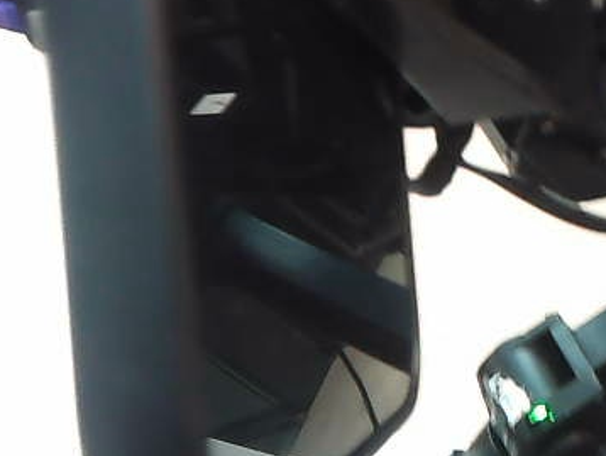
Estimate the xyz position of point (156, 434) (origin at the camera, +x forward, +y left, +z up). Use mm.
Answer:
(63, 12, -17)

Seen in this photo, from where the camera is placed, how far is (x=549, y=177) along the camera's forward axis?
314 millimetres

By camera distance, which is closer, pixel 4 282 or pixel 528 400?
pixel 528 400

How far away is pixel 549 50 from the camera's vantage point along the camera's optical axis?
13.9 centimetres

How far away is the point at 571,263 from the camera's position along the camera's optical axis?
2309 mm

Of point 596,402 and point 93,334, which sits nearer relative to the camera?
point 93,334

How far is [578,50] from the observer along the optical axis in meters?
0.139

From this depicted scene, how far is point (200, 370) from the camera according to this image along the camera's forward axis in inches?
2.57

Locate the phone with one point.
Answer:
[219,265]

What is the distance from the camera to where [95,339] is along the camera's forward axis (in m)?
0.064

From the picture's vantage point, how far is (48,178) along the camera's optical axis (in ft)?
2.029

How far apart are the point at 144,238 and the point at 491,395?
1.404 feet

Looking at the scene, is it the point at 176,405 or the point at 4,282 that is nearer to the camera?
the point at 176,405

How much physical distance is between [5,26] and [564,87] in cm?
71.3

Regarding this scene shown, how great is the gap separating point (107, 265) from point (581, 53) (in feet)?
0.352

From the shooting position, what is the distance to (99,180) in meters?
0.065

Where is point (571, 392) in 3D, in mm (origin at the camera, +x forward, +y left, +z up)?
(420, -152, -94)
